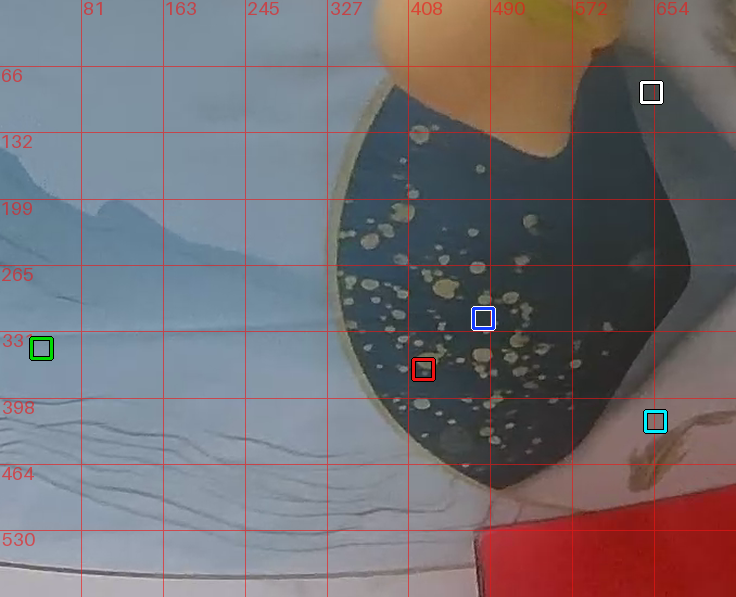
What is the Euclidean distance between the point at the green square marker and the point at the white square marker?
approx. 202 millimeters
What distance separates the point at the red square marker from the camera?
approx. 248 millimeters
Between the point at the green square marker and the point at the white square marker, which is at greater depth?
the point at the green square marker
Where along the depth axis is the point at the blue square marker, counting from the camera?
approx. 234 millimeters
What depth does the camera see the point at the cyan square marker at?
approx. 264 millimeters
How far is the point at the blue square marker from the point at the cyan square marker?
approx. 80 millimeters
